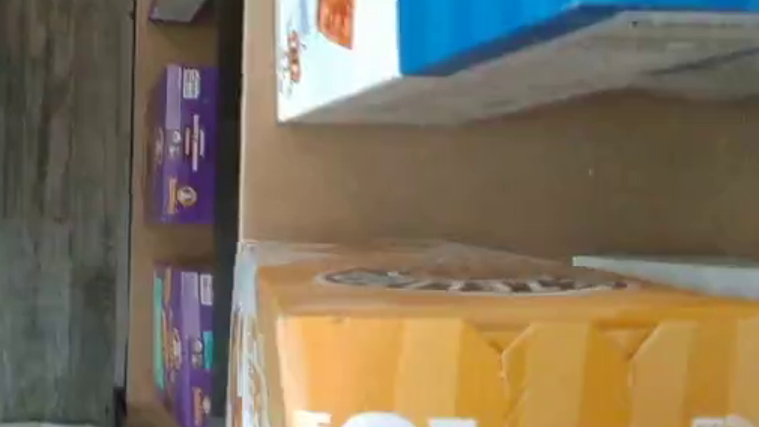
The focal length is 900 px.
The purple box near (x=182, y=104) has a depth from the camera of 0.789 metres.
